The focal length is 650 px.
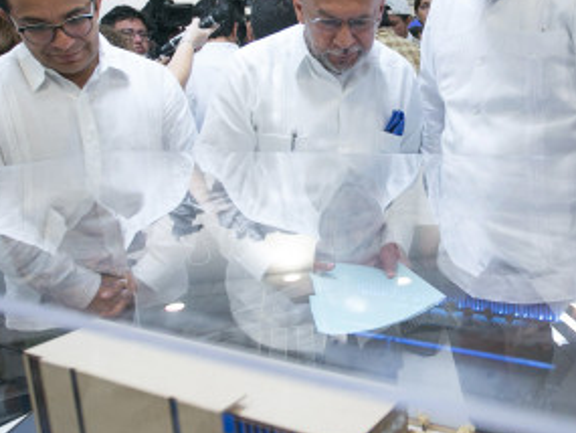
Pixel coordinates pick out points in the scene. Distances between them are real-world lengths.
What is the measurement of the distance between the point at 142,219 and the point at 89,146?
0.76 m

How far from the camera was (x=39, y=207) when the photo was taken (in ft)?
3.82

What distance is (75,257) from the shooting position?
3.20 feet

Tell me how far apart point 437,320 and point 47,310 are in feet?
1.51

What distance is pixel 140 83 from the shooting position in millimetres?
1918

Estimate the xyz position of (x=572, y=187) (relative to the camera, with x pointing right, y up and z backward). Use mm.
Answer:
(495, 51, -1067)

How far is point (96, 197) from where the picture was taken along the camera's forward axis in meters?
1.23

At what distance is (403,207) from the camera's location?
3.53 feet

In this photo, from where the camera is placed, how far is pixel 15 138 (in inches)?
70.8

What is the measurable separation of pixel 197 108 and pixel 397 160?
5.91 feet

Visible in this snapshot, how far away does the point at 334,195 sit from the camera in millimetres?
1182

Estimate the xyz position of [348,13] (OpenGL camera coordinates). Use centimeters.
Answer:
(16, 51, -162)

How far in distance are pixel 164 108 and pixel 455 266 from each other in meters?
1.28

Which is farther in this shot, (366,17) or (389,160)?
(366,17)

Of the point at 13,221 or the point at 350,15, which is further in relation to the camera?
the point at 350,15

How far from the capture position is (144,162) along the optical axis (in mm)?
1486

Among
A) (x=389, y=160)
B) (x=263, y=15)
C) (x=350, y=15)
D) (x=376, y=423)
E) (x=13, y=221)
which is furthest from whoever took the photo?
(x=263, y=15)

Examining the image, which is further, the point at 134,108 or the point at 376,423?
the point at 134,108

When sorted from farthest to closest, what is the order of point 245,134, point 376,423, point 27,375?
point 245,134 > point 27,375 > point 376,423

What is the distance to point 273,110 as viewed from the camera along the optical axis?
193 cm

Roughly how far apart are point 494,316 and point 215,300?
336 millimetres

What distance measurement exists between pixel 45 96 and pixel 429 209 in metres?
1.19

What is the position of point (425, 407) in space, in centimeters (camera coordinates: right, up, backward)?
(12, -17, -58)
